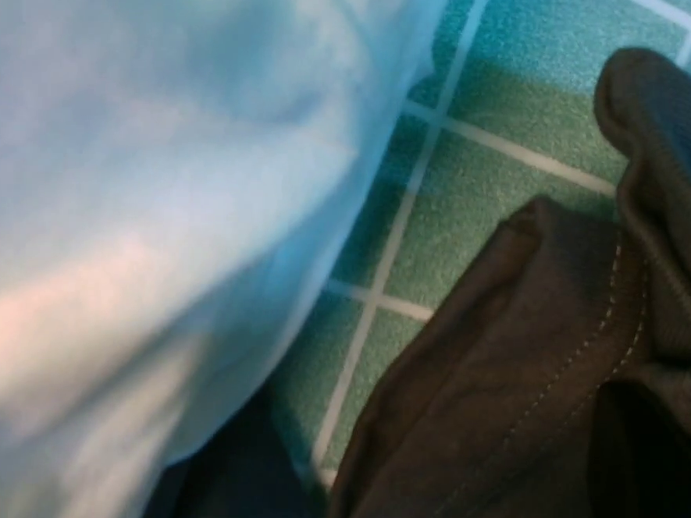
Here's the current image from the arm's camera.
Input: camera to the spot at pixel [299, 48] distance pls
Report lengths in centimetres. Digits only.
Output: 7.3
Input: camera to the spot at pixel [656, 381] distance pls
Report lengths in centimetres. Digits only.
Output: 10.8
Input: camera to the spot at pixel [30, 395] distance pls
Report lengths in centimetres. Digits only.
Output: 7.4
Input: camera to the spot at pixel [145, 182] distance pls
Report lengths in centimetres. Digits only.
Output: 7.1
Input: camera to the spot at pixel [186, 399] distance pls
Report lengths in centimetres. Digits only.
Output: 9.3
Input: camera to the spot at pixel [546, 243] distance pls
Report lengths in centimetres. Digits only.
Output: 14.0
